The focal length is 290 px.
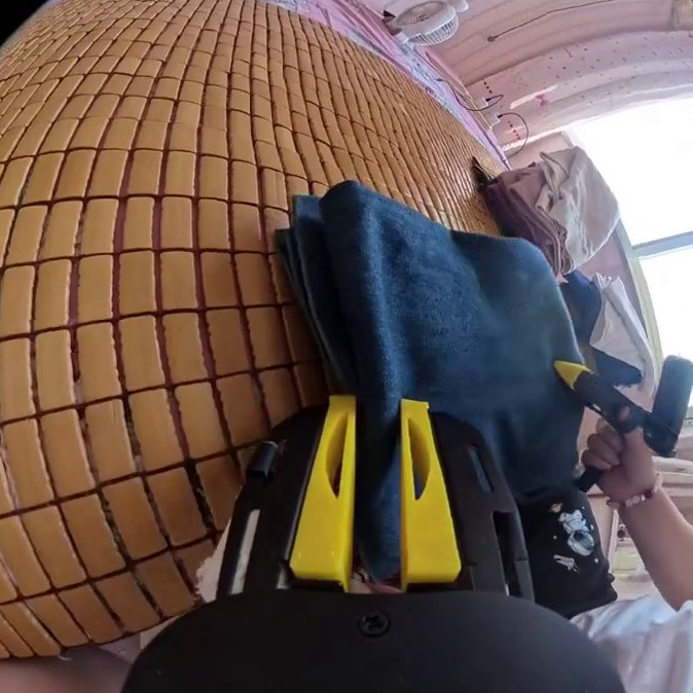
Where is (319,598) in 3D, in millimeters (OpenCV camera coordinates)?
(-7, 49, 43)

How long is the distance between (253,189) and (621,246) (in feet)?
7.707

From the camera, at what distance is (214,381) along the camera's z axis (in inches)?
5.97

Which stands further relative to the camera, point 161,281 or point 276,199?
point 276,199

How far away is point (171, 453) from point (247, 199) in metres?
0.176

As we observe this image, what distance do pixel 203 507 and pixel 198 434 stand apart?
0.038 m

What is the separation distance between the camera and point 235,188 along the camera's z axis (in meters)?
0.195

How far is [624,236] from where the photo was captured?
4.455 feet

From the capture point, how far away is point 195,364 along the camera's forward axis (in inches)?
5.83

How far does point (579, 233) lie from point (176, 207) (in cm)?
78.9

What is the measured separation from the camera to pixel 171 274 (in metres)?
0.152

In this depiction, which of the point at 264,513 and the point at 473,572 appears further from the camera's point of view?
the point at 264,513

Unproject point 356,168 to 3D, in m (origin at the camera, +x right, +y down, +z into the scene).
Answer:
(0.005, -0.206, 0.305)

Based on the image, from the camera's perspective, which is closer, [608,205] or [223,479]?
[223,479]

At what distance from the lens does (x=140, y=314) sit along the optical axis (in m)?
0.137

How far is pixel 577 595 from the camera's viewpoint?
17.5 centimetres

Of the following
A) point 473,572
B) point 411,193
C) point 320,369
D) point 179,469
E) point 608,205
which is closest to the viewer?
point 473,572

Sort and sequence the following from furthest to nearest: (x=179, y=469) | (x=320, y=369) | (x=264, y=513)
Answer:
(x=320, y=369) > (x=179, y=469) > (x=264, y=513)

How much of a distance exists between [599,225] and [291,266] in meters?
0.818

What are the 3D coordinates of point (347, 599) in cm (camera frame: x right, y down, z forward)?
(-0.2, 4.9, 4.2)

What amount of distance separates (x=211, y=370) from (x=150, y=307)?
4.9 centimetres

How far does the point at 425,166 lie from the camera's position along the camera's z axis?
0.435 meters

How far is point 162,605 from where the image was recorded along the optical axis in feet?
0.299
